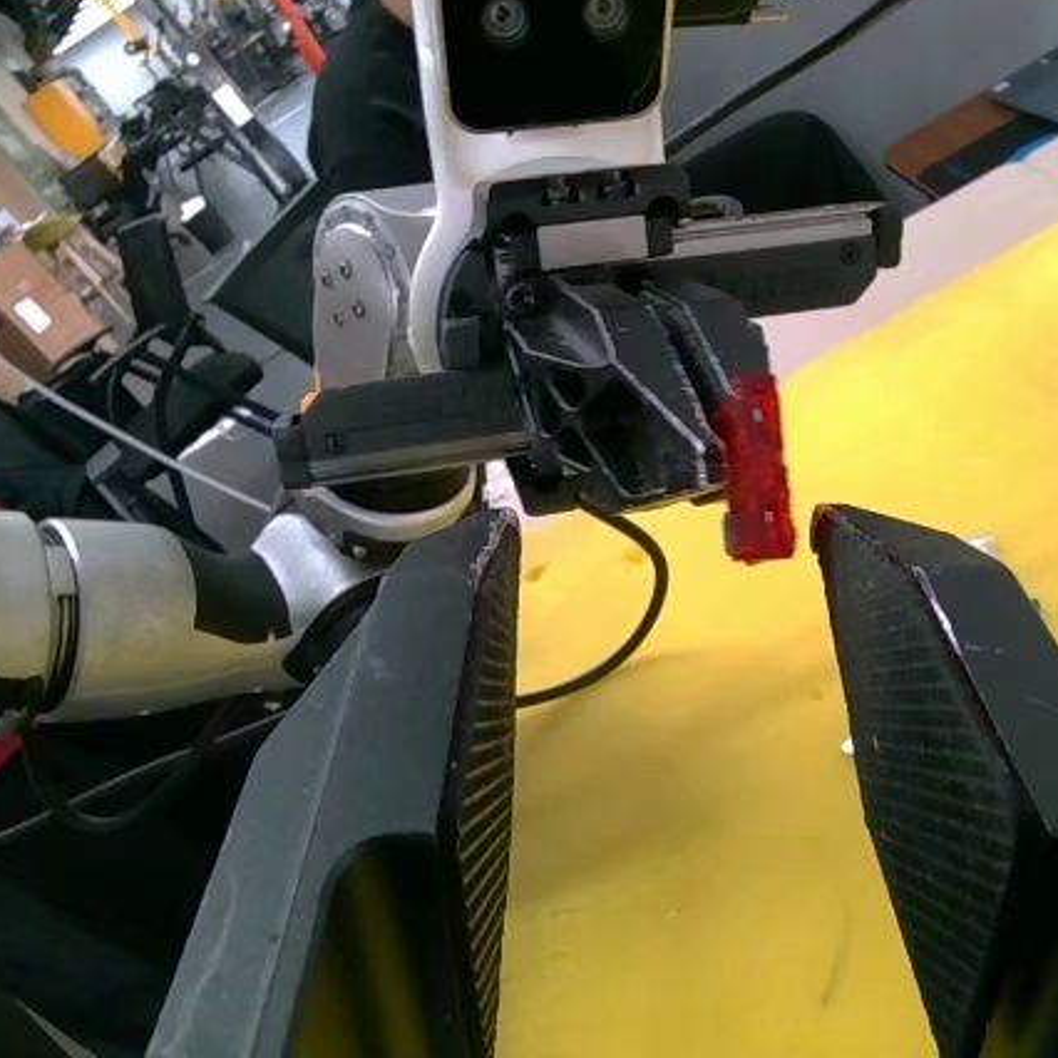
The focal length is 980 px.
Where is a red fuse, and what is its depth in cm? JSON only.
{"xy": [753, 470], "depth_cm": 10.7}
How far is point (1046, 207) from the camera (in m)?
0.583
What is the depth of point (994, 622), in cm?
7.2
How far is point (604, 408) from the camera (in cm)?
13.5
